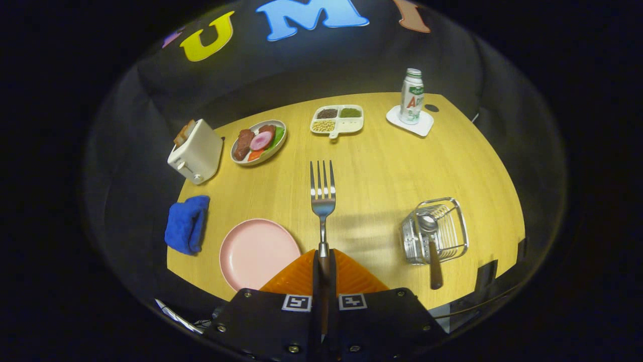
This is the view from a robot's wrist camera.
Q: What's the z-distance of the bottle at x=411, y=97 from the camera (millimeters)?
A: 322 mm
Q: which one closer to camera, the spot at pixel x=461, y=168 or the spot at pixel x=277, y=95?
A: the spot at pixel x=461, y=168
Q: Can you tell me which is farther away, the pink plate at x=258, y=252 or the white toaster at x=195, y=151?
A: the white toaster
